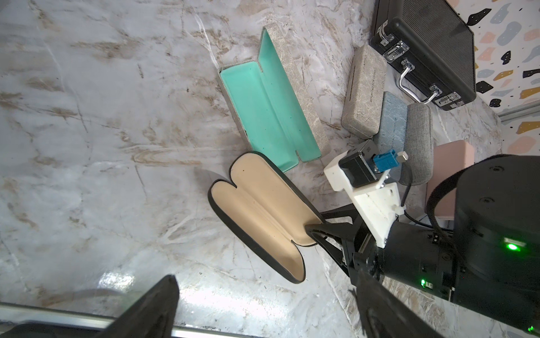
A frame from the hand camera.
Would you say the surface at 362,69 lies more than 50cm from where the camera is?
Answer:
No
